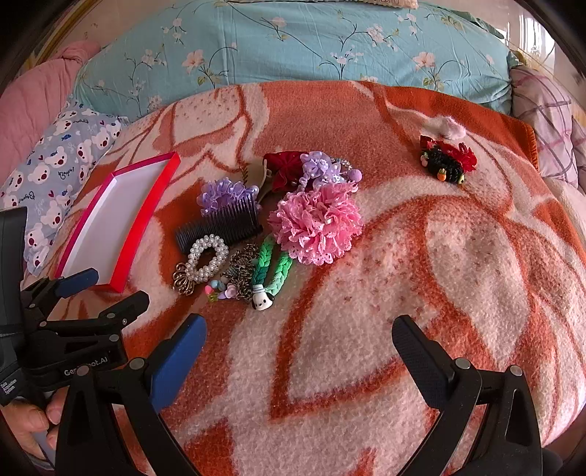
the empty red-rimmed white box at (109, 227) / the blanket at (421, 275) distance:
0.48 m.
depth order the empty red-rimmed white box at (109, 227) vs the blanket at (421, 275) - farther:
The empty red-rimmed white box.
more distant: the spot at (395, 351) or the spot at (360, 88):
The spot at (360, 88).
